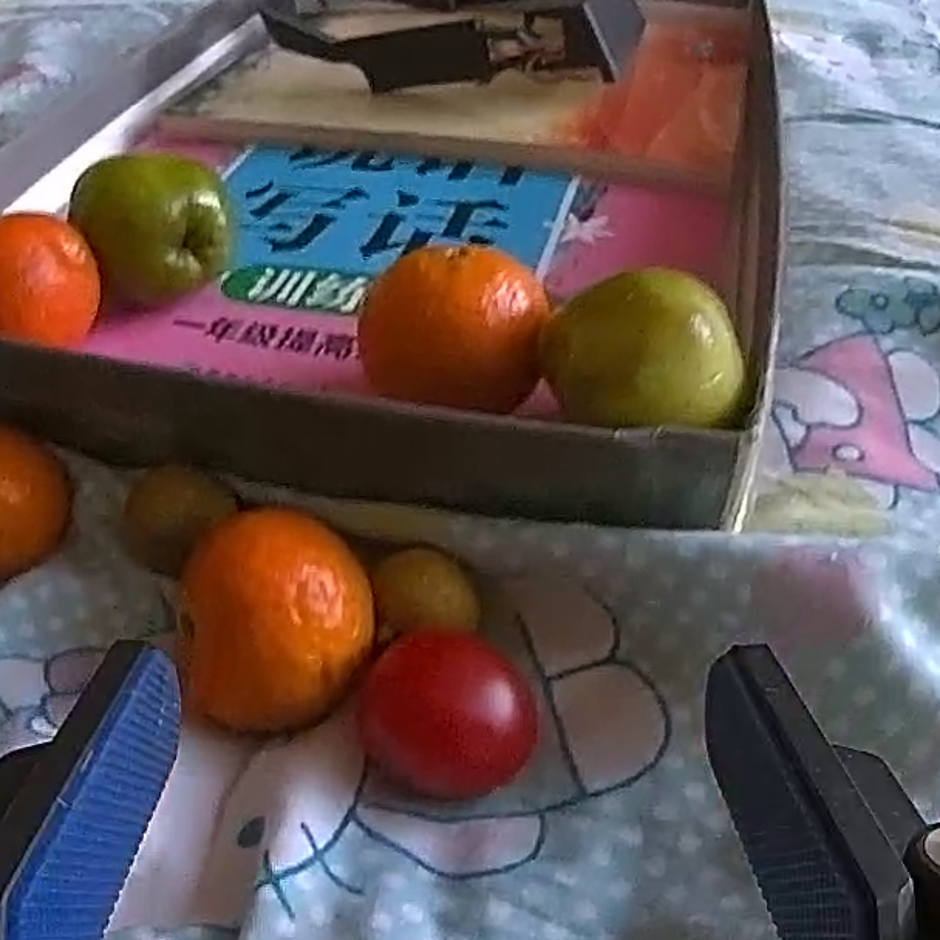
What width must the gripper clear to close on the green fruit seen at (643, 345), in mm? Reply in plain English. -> The green fruit seen at (643, 345) is approximately 37 millimeters in width.
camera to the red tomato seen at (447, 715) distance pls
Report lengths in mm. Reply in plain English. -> Measured from the camera, the red tomato seen at (447, 715) is 152 millimeters away.
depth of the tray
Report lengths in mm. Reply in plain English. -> The depth of the tray is 192 millimeters.
